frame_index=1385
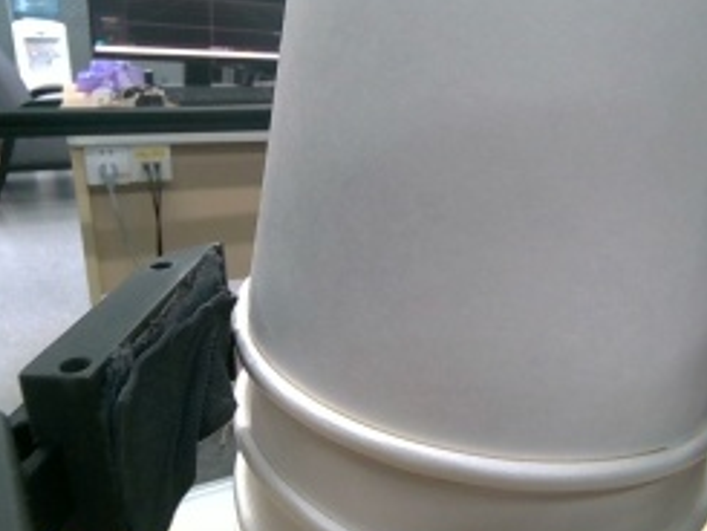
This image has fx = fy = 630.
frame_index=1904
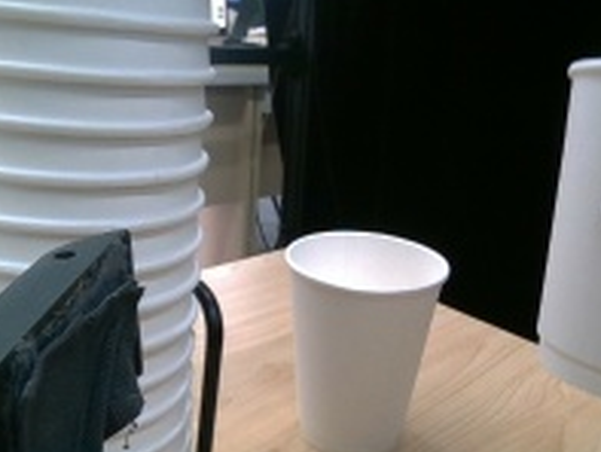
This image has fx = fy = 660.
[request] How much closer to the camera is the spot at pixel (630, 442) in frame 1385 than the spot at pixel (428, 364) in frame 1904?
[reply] 40.6 centimeters
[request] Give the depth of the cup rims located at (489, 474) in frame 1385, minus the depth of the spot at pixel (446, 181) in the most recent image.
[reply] -135.1 centimeters
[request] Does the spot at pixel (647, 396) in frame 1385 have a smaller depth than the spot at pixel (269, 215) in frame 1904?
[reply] yes
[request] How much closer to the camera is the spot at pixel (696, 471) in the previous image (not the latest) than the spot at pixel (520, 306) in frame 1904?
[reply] 124.7 centimeters
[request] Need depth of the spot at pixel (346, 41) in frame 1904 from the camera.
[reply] about 153.8 centimeters
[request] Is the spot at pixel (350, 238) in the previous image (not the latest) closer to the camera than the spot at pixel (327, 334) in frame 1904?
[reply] yes
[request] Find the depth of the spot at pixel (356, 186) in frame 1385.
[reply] about 6.5 centimeters
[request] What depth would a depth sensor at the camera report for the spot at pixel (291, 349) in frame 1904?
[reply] about 48.4 centimeters
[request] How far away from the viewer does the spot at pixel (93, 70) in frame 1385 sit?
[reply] about 162.0 centimeters
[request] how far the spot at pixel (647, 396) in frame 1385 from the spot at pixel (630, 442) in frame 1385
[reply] about 0.5 centimeters
